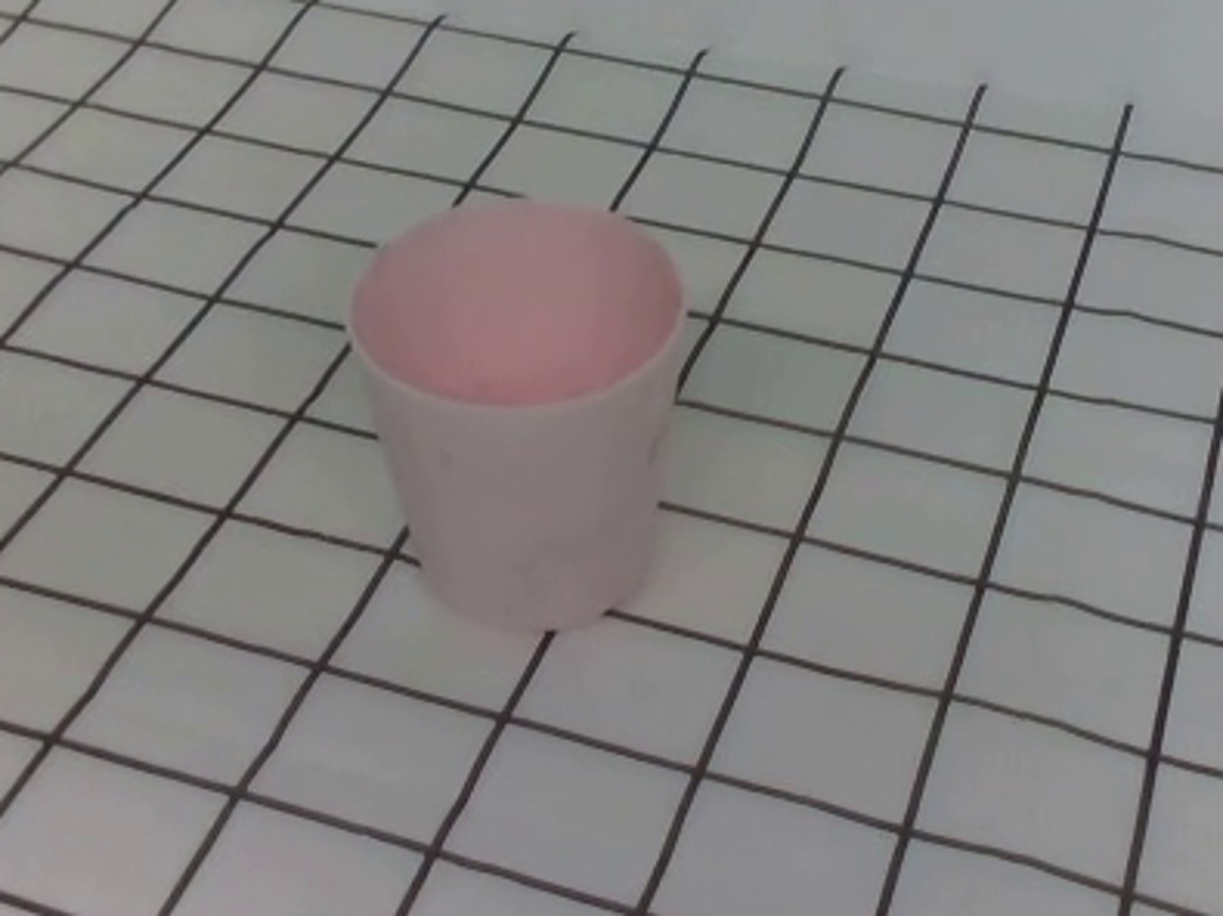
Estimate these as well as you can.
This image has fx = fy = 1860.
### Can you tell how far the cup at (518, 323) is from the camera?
45.5 cm

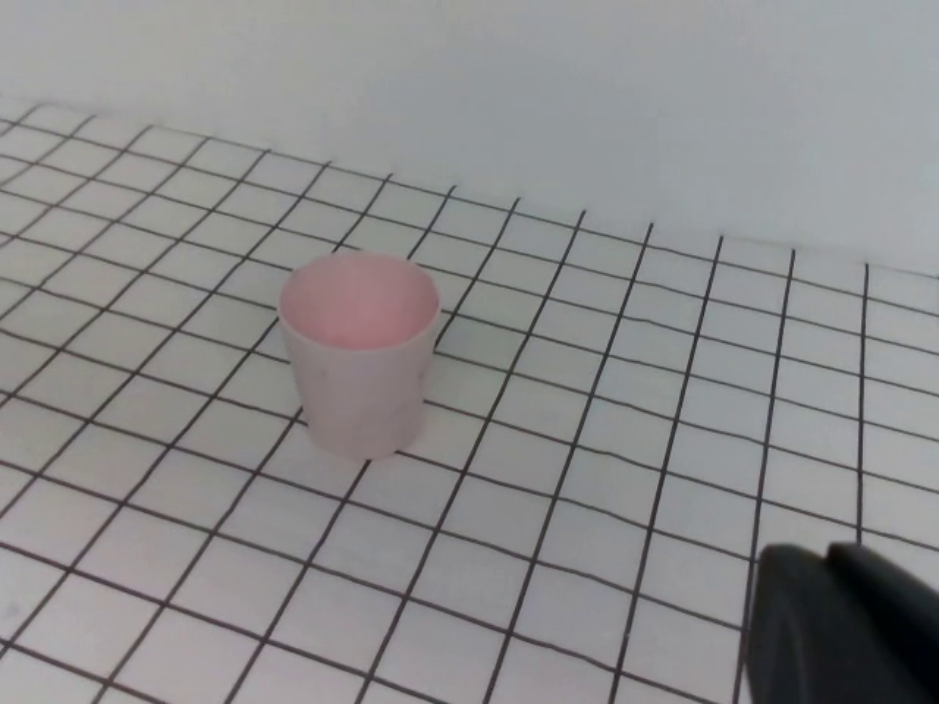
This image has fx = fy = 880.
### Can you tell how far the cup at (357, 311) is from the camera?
45.0 cm

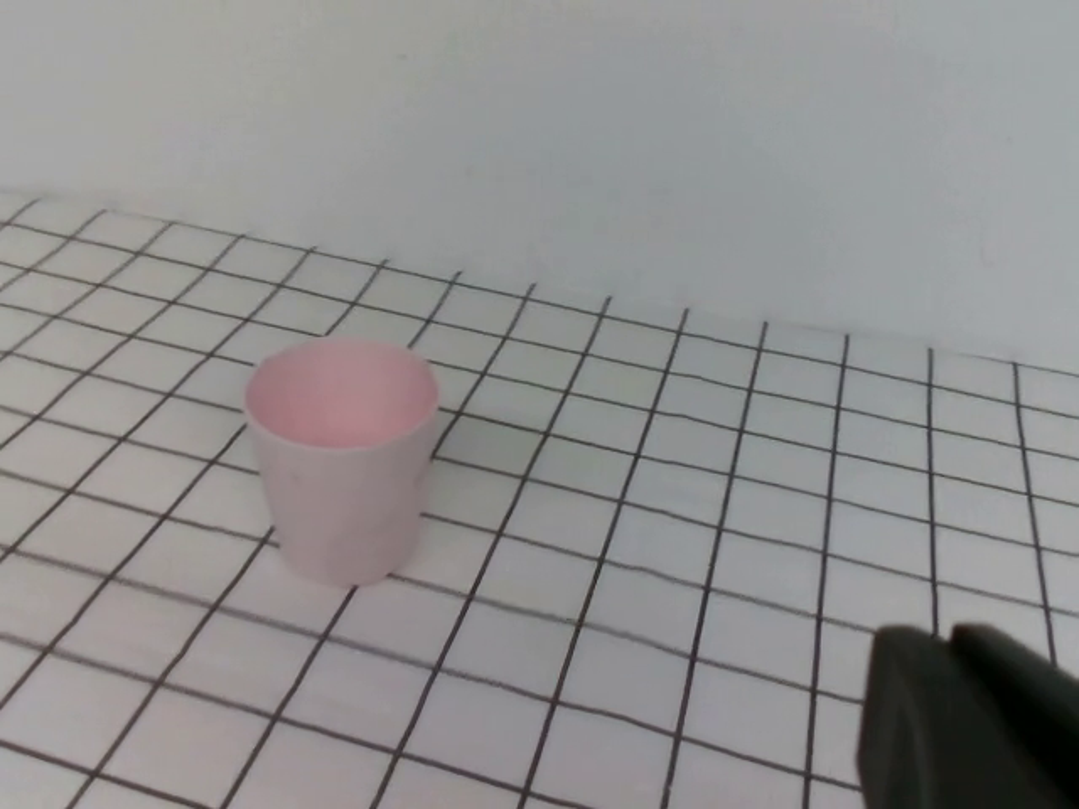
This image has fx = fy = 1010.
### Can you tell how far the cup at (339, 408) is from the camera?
44.0 cm

